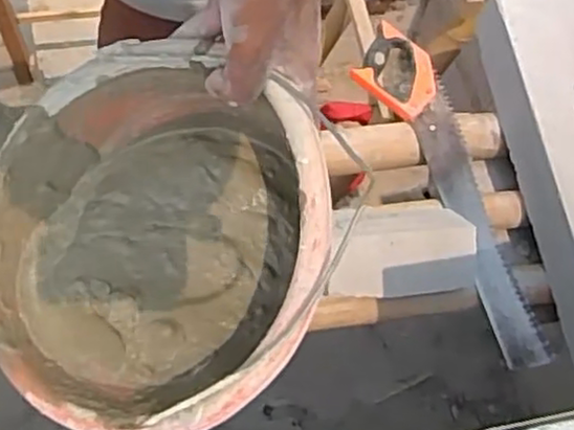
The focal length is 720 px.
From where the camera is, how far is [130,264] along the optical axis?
506 mm

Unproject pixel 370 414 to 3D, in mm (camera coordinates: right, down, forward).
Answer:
(256, 619, 2271)

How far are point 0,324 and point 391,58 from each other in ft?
2.578

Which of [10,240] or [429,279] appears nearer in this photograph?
[10,240]

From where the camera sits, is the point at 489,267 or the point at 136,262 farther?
the point at 489,267

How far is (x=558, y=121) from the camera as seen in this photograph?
0.981 metres

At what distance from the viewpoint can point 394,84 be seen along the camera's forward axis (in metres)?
1.091

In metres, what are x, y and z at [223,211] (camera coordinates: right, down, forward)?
(-0.046, -0.003, 0.512)

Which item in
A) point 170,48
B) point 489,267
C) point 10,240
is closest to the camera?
point 170,48

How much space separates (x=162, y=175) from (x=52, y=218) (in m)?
0.085

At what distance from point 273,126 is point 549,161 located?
57.7cm

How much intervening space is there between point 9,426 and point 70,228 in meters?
2.099

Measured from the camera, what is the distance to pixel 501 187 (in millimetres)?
1082

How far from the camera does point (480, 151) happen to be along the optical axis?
3.550 feet

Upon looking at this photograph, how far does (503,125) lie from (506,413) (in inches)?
61.01

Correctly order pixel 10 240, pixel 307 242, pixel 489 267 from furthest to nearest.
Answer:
pixel 489 267, pixel 10 240, pixel 307 242

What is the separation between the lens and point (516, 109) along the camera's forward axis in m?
1.023

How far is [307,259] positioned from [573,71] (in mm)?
766

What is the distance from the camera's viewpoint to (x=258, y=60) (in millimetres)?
385

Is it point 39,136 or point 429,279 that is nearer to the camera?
point 39,136

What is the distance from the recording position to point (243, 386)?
1.284ft

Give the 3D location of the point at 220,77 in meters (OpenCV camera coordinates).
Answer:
(-0.039, -0.081, 0.416)

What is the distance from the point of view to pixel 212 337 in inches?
19.05
